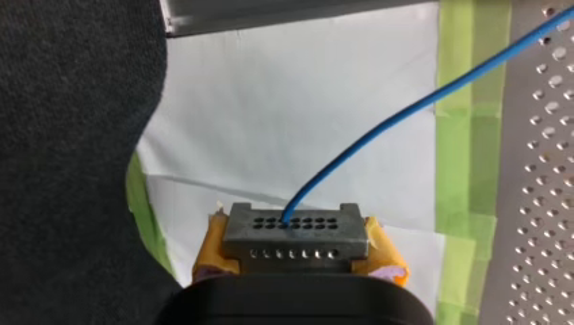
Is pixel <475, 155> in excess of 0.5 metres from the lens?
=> No
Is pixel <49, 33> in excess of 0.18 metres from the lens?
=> Yes
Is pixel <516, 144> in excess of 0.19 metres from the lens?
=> Yes
